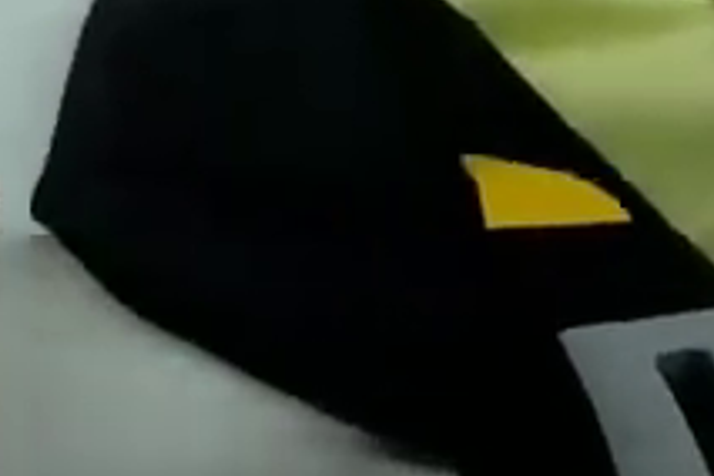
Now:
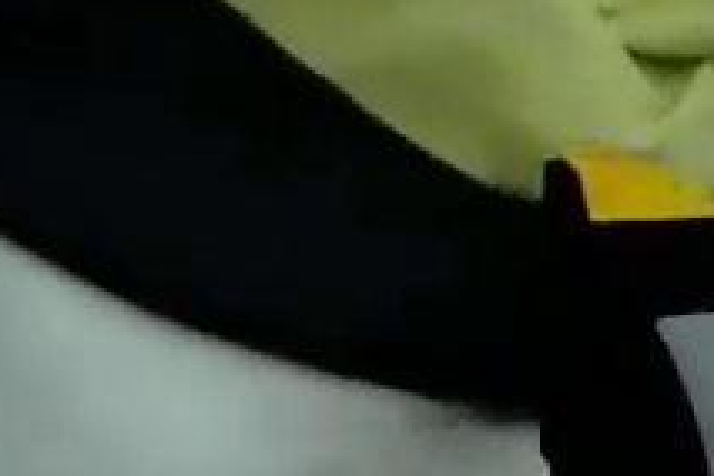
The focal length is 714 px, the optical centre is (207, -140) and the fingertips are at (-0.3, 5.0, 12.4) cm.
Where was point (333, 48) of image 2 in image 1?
[701, 211]
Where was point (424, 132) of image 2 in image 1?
out of view
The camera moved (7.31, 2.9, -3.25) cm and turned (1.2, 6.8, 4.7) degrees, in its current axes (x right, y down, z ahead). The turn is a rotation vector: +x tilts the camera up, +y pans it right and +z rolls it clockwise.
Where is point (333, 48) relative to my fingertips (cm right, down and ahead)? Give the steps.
In image 1: (701, 211)
Lens distortion: too large to triangulate
Depth ≈ 15.9 cm
Right of the camera ≈ 2.9 cm
Down from the camera ≈ 4.4 cm
Offset = (right, down, depth) - fingertips = (2.9, 4.4, 15.9) - (-0.3, 5.0, 12.4) = (3.2, -0.6, 3.5) cm
Between the fingers? no
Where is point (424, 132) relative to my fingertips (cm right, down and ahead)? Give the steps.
In image 1: out of view, so can't triangulate
Depth ≈ 14.7 cm
Right of the camera ≈ 4.9 cm
Down from the camera ≈ 6.1 cm
Offset = (right, down, depth) - fingertips = (4.9, 6.1, 14.7) - (-0.3, 5.0, 12.4) = (5.2, 1.1, 2.3) cm
Between the fingers? no
